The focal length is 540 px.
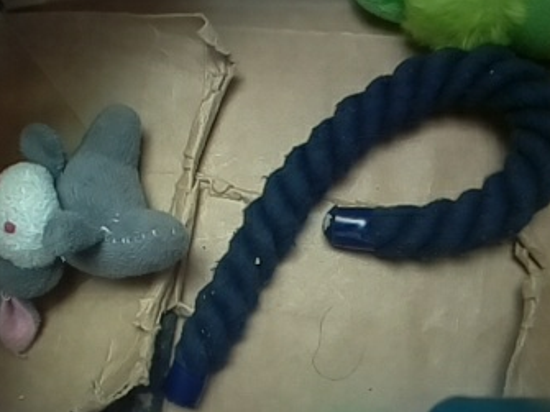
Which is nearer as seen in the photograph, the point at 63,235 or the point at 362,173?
the point at 63,235

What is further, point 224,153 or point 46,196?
point 224,153

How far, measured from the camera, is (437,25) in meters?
0.18

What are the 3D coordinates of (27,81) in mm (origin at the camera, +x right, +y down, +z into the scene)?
(-92, -48, 195)

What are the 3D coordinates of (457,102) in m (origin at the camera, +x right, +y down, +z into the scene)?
(0.056, -0.032, 0.182)

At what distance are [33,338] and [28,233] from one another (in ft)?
0.16

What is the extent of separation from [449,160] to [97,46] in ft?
0.42

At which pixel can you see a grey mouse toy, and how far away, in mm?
(69, 217), 145 mm

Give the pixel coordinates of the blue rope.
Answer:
(330, 173)

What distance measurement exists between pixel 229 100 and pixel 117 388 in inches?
4.15

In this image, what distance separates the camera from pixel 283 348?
0.18m

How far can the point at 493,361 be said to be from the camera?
17.8 cm

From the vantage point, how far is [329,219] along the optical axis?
0.18 m

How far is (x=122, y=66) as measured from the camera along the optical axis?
195mm

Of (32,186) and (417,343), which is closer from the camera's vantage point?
(32,186)

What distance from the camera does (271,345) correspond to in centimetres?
17.7

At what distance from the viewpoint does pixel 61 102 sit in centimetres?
19.4

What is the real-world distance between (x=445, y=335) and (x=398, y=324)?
15 mm

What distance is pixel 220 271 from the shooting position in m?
0.17
